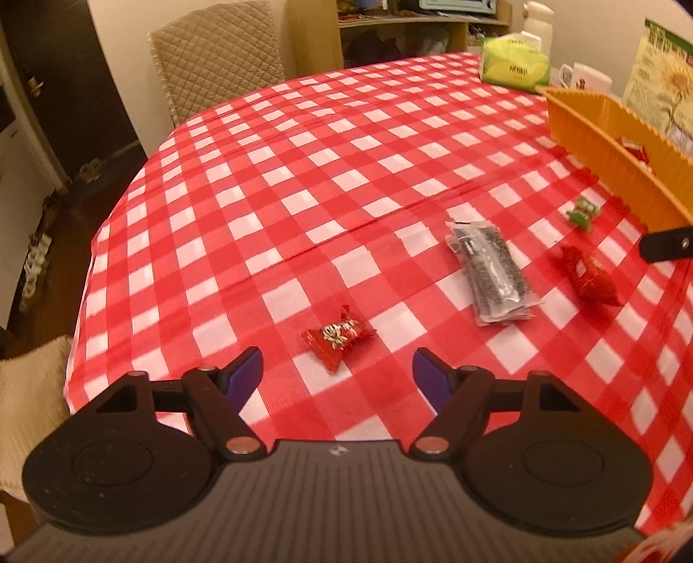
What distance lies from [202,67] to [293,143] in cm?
82.2

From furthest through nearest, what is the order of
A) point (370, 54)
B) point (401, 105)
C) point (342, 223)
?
point (370, 54), point (401, 105), point (342, 223)

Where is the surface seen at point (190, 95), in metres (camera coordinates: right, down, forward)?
(-0.500, -0.602, 0.890)

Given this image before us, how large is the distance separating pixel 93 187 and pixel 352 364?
2768mm

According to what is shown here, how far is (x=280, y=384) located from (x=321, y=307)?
0.194 feet

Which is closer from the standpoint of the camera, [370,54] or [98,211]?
[370,54]

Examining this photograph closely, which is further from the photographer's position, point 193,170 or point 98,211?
point 98,211

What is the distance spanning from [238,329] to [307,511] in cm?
18.0

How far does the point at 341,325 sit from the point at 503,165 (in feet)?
0.84

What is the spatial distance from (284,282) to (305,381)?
0.242ft

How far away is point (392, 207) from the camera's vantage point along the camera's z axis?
27.6 cm

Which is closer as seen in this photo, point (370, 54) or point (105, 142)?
point (370, 54)

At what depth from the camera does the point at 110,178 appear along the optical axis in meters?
2.01

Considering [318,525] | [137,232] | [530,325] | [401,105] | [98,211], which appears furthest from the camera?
[98,211]

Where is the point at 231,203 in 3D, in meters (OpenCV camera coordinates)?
(-0.107, -0.070, 0.307)

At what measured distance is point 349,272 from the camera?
0.23m

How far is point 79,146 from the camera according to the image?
6.550ft

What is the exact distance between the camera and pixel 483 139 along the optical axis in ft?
1.14

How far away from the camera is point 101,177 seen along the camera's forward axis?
2046mm

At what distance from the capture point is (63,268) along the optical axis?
1.44 meters

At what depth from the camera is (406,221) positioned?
260 mm

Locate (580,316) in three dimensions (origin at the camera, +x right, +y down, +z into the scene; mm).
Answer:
(181, 32, 190)

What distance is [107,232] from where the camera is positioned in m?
0.31
